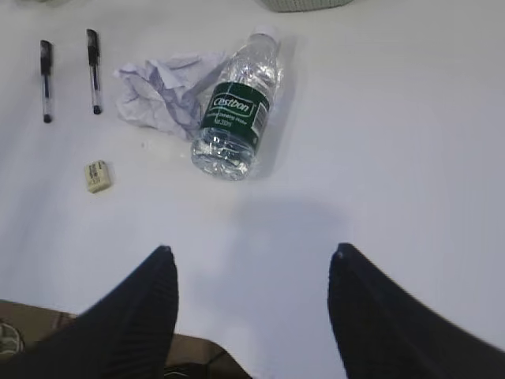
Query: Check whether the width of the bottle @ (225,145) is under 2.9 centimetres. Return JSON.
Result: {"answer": false}
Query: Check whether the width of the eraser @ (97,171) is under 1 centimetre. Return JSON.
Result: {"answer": false}
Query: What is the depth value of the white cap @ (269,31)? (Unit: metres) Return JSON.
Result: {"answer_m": 0.419}
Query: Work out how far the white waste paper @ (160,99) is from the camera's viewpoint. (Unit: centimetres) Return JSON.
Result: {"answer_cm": 37.1}
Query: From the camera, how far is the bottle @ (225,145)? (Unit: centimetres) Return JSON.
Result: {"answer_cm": 35.4}
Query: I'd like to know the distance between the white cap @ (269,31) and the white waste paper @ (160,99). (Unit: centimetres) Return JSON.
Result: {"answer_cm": 14.3}
